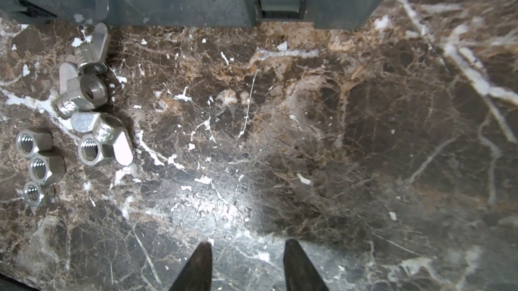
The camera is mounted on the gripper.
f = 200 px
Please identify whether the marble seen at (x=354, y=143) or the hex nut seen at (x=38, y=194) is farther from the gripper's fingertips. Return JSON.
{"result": "hex nut"}
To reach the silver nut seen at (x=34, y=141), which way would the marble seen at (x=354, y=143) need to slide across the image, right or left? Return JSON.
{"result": "left"}
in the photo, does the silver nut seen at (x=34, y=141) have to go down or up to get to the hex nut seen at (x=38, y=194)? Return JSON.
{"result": "down"}
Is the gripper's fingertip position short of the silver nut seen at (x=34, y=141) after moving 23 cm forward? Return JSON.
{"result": false}
